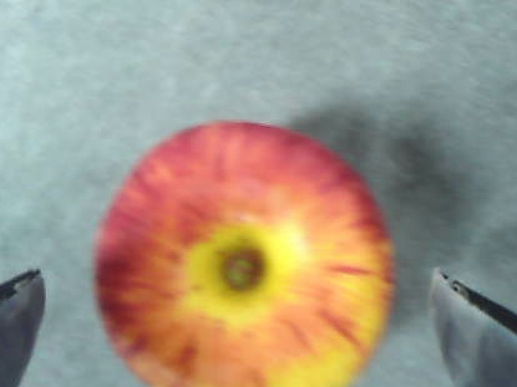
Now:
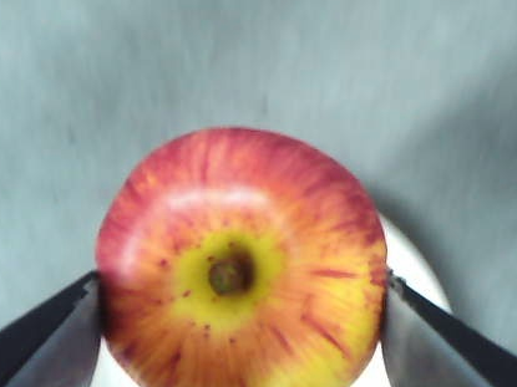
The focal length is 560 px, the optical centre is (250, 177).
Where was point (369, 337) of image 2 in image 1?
moved
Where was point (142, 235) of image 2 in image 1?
moved
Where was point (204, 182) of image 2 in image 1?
moved
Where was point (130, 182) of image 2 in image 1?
moved
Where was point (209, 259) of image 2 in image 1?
moved
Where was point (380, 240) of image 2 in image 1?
moved
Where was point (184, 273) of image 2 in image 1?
moved
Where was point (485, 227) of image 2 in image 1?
out of view
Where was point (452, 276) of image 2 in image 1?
out of view
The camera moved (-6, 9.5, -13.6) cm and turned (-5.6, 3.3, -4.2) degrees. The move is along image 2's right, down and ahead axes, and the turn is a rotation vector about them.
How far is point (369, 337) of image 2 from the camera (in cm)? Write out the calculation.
In image 1: it moved, so can't triangulate
Estimated depth ≈ 11.8 cm
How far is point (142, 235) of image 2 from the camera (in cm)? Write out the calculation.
In image 1: it moved, so can't triangulate
Estimated depth ≈ 11.7 cm
